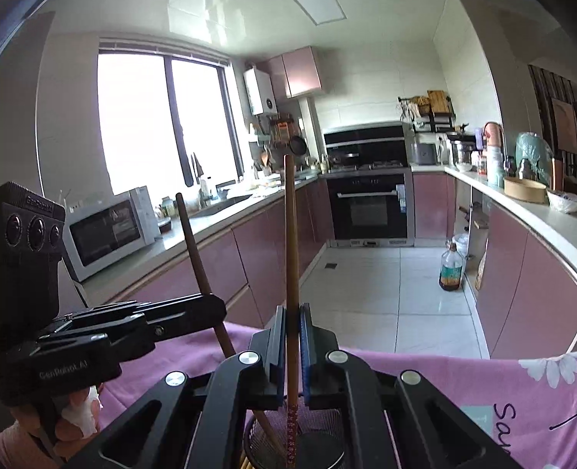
the holder @ (318,451) depth:
0.17 m
point (408,136) depth estimate:
2.10 m
